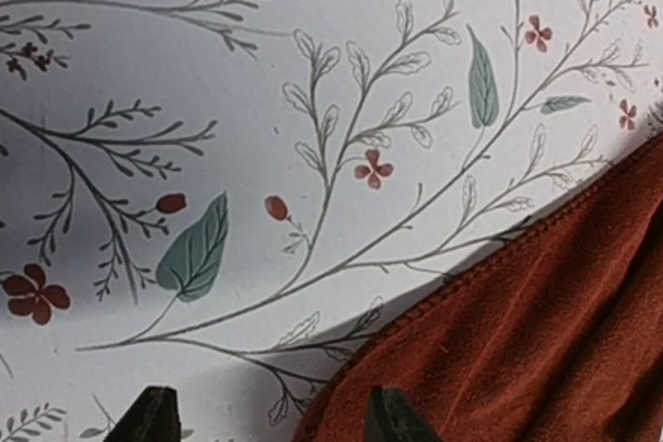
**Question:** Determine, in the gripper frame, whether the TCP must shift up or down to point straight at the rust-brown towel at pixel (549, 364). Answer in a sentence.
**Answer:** For pointing at the rust-brown towel at pixel (549, 364), the required vertical shift in gripper coordinates is down.

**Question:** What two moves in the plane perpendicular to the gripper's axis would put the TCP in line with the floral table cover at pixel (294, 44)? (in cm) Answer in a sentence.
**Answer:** To line the gripper up with the floral table cover at pixel (294, 44) in its own frame, it should move 0.6cm right and 5.0cm up.

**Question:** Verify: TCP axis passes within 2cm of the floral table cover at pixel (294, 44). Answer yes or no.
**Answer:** No

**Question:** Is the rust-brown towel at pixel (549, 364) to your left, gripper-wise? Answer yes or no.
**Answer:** No

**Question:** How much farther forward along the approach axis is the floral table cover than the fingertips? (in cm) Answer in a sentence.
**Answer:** Ignoring sideways offset, the floral table cover is ahead of the fingertips along the gripper's pointing direction by 8.9cm.

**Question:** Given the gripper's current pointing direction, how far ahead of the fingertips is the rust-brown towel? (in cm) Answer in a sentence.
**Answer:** The rust-brown towel lies ahead of the gripper tips, along the gripper axis, by 5.6cm.

